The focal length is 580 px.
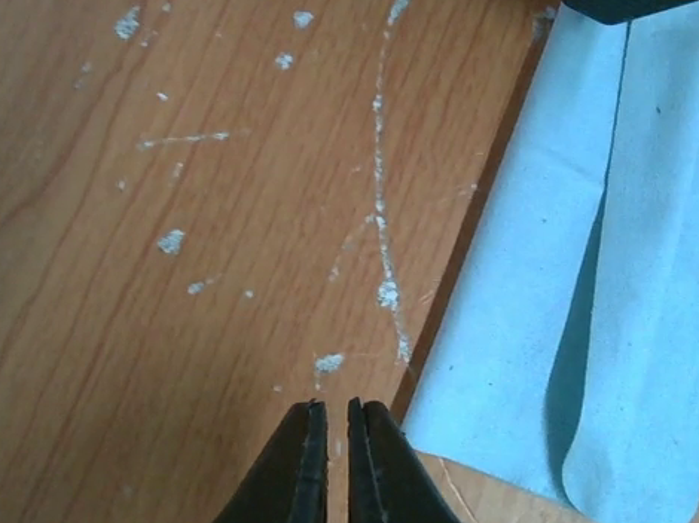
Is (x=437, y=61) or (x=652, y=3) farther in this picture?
(x=437, y=61)

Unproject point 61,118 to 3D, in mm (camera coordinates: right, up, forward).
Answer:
(-70, 35, 136)

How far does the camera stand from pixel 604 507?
13.6cm

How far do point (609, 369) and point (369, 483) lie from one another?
0.295 ft

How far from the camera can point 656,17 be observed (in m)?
0.147

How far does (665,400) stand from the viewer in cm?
14.0

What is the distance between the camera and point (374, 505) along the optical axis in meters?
0.066

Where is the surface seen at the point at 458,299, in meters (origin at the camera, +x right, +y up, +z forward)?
(0.025, -0.009, 0.137)

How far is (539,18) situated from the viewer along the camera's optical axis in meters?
0.148

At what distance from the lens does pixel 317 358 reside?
0.135 meters

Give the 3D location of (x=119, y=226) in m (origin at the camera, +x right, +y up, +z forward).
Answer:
(-0.054, 0.008, 0.135)

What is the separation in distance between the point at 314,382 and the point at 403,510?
0.241 feet

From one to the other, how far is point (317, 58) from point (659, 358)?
0.110m

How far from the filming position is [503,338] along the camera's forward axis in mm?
137

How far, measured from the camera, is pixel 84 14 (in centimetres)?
13.9

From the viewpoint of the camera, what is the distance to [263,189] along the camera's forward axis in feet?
0.453

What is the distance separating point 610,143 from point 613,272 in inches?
1.27

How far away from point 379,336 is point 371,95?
59 mm

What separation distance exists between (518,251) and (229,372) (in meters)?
0.073
